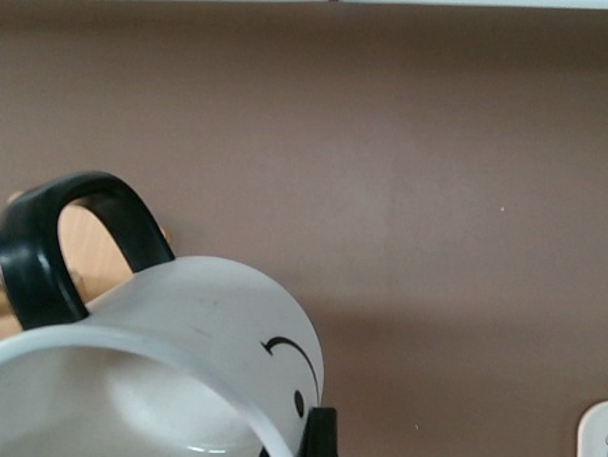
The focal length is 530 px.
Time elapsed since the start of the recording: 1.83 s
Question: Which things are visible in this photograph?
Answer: A white mug with a black handle, a light wooden object, part of a white object and a brown surface are visible.

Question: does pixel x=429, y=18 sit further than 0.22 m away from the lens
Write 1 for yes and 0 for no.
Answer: 1

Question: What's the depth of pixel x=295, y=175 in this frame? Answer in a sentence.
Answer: In this image, the depth of pixel x=295, y=175 is roughly 0.511 m.

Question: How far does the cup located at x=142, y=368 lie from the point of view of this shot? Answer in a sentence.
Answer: The image puts the cup located at x=142, y=368 at a depth of 0.200 m.

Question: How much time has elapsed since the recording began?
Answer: 1.83 s

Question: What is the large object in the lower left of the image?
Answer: It is a mug.

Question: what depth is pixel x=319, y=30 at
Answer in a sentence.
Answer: Measured from the camera, pixel x=319, y=30 is 0.515 m away.

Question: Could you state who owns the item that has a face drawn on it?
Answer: The photograph does not show who owns it, so I cannot tell.

